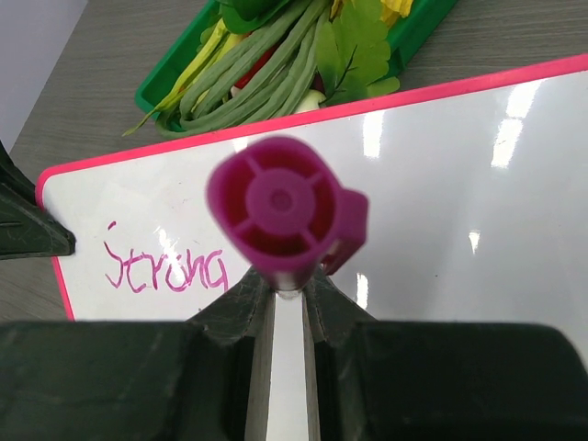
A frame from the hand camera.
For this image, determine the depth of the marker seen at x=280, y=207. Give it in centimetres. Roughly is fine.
7
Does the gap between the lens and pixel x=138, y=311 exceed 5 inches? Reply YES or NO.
YES.
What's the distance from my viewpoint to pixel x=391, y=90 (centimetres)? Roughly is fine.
27
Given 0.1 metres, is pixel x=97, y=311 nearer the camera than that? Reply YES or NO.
NO.
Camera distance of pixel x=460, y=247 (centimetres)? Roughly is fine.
15
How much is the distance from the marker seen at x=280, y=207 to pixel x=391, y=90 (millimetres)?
234
